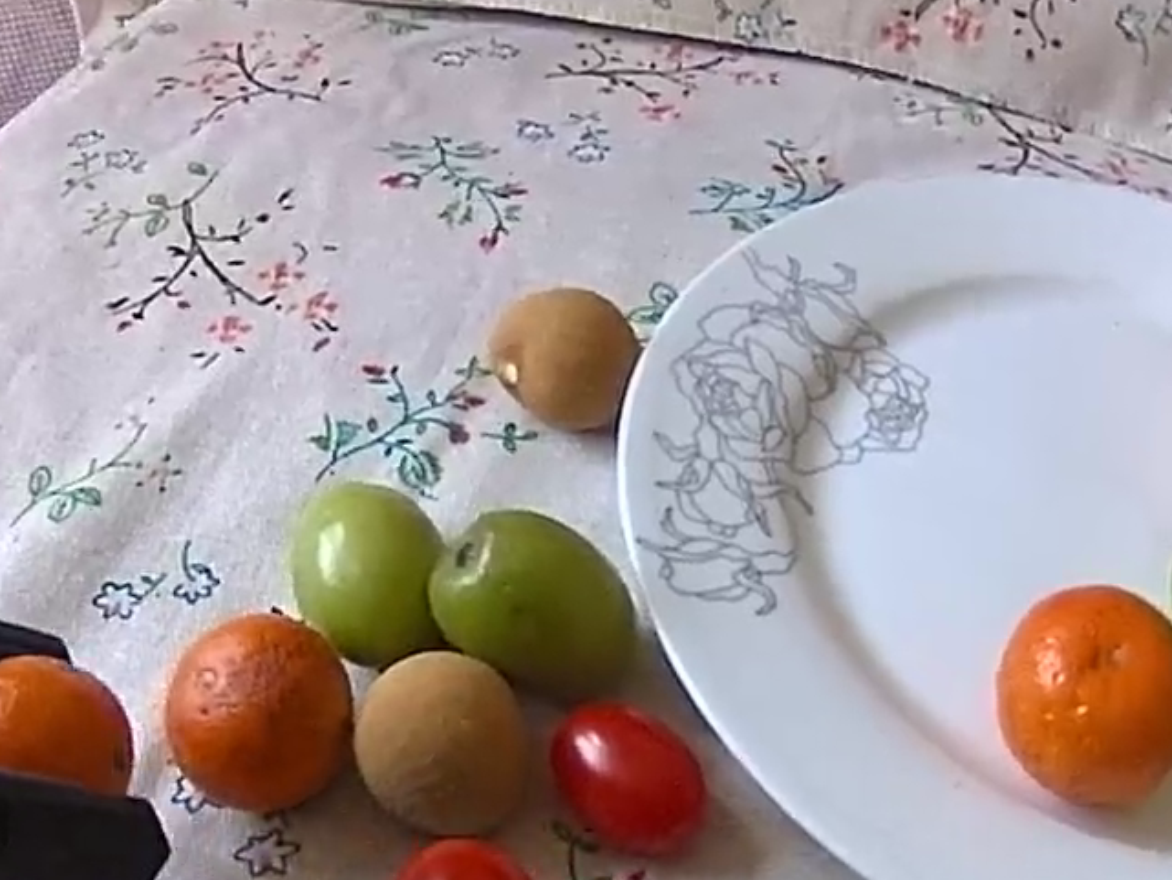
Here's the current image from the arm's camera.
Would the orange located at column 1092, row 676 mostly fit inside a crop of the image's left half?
no

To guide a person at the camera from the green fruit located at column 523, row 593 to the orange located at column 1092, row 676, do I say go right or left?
right

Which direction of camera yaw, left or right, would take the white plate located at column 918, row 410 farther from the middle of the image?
left

